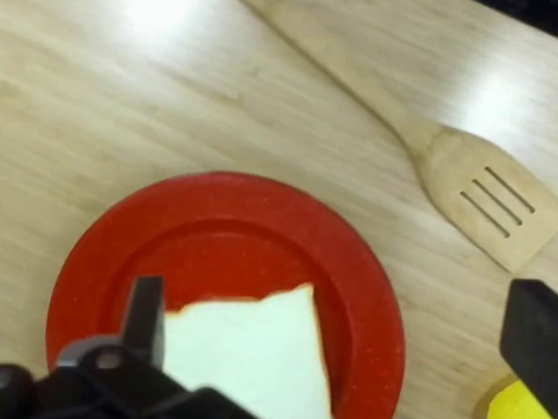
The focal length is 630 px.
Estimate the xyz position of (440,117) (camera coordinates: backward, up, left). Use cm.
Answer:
(-45.4, 6.4, -11.2)

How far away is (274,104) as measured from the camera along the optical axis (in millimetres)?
453

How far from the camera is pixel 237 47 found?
0.45 m

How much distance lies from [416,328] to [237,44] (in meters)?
0.24

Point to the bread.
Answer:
(247, 357)

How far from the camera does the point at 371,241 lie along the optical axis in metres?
0.46

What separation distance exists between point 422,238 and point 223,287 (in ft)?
0.49

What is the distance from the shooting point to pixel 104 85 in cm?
45.4

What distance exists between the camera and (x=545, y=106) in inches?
17.87

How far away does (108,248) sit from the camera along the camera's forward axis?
17.57 inches

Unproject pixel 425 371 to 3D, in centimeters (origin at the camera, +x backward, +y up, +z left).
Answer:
(-47.2, -12.0, -10.7)

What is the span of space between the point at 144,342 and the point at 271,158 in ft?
1.12

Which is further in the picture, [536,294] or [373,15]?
[373,15]

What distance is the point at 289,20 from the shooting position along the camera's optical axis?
442mm

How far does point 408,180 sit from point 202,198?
14.8 centimetres

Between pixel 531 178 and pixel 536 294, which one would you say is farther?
pixel 531 178

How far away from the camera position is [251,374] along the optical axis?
44.2 centimetres

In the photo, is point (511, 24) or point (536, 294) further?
point (511, 24)
